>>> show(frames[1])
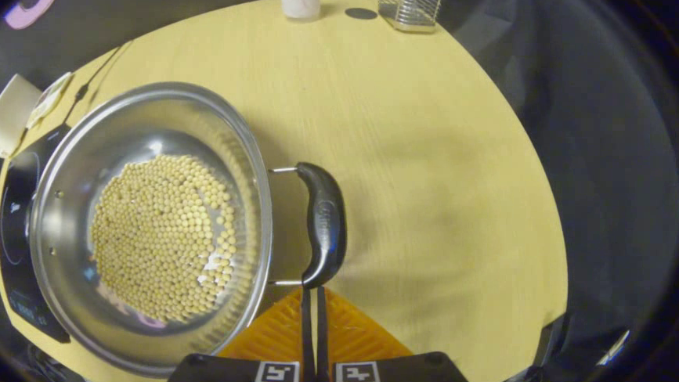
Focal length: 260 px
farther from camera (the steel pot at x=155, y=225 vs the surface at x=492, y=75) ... surface at x=492, y=75
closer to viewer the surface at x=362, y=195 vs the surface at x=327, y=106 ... surface at x=362, y=195
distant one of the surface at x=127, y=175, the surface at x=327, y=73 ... surface at x=327, y=73
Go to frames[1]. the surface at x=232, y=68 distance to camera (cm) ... 27.1
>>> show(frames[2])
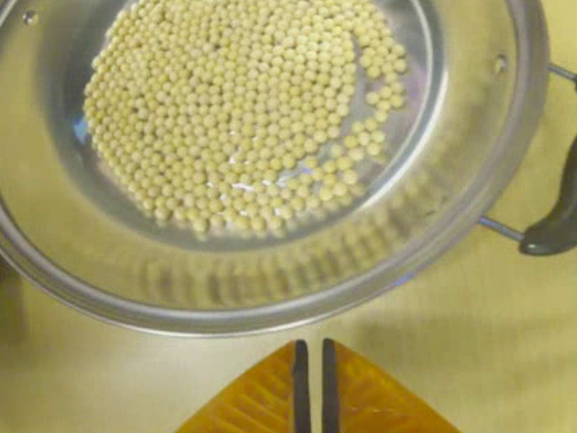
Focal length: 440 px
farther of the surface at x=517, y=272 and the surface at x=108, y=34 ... surface at x=108, y=34
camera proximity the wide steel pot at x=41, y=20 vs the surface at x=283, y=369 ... surface at x=283, y=369
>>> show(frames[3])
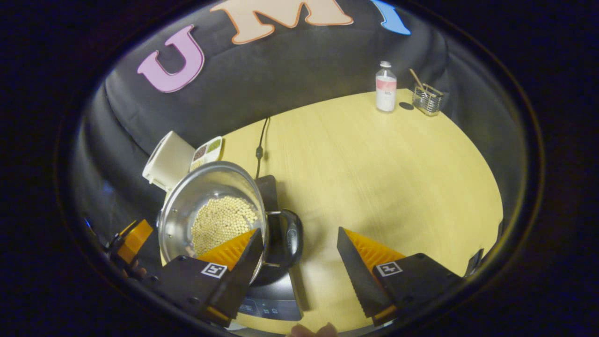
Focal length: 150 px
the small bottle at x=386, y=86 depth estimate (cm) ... 29.5
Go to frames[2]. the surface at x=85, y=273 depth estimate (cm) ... 17.5
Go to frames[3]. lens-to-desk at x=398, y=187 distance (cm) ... 25.2
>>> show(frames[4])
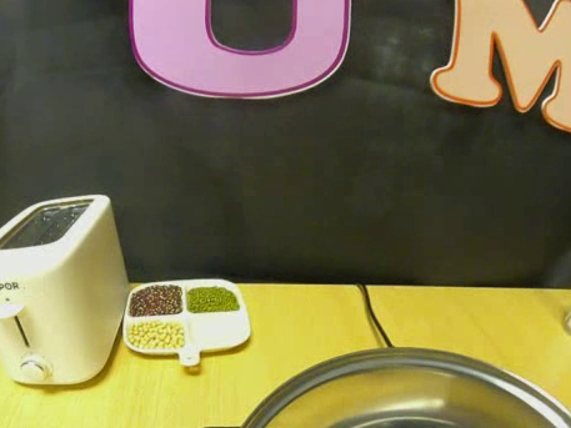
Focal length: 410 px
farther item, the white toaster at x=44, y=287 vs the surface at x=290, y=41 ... surface at x=290, y=41
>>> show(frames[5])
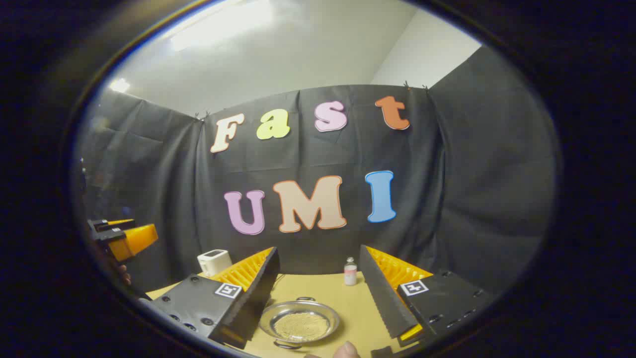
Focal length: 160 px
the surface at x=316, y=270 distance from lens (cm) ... 82.2
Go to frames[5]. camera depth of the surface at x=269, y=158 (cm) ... 89.9
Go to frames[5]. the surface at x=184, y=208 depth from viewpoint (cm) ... 77.4
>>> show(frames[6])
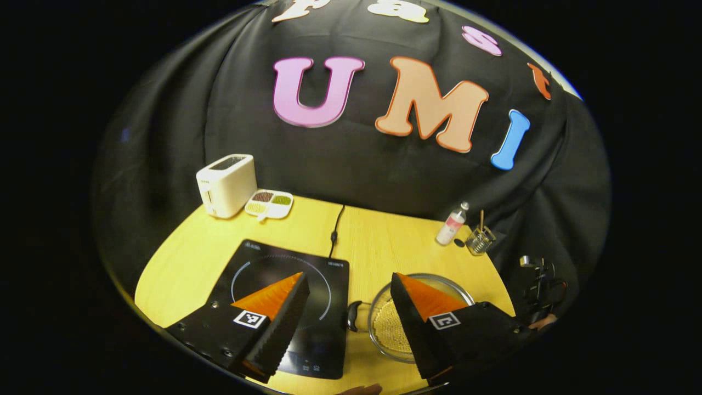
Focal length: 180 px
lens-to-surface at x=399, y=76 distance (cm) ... 37.9
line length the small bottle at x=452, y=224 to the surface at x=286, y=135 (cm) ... 64.0
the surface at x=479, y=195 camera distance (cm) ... 58.8
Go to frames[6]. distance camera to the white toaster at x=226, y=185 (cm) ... 40.6
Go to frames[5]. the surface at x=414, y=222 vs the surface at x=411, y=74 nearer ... surface at x=414, y=222
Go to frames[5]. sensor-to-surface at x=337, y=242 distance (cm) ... 83.6
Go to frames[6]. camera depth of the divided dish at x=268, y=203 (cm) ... 56.1
